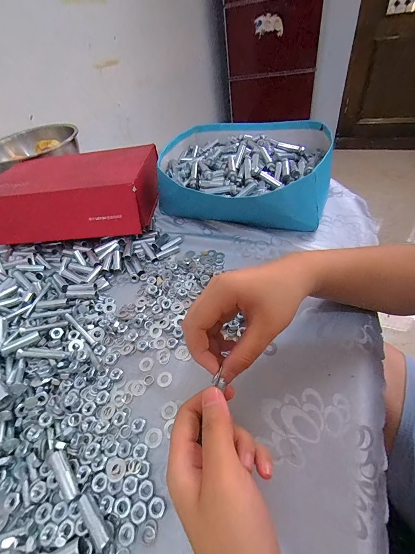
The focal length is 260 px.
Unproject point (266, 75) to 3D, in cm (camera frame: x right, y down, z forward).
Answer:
(37.1, -126.4, 163.8)

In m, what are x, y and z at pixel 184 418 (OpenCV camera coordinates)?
(-0.016, 0.102, 0.188)

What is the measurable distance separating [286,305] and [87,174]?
42.1cm

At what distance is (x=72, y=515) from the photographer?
20.9 centimetres

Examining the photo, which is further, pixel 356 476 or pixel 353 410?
pixel 353 410

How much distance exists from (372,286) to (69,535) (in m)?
0.341

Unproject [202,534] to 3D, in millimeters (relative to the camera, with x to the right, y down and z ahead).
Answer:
(-2, 132, 134)

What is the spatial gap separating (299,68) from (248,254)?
173.5 cm

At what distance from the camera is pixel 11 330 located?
0.320m

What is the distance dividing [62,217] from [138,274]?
0.173 metres

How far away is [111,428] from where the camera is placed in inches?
9.86

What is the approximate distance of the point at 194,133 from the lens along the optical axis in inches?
21.79

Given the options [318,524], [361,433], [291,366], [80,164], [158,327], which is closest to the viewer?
[318,524]

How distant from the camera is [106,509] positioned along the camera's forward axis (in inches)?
8.23

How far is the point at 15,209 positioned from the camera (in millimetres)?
429

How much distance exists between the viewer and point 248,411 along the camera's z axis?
24.4cm

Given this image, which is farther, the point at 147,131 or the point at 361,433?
the point at 147,131

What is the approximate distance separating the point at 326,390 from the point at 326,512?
0.091 meters

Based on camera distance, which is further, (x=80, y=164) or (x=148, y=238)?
(x=80, y=164)

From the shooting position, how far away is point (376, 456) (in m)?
0.217

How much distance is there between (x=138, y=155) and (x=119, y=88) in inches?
31.17

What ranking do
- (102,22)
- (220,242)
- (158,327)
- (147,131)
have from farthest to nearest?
(147,131) > (102,22) > (220,242) > (158,327)

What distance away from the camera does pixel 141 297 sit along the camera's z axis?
0.357 m
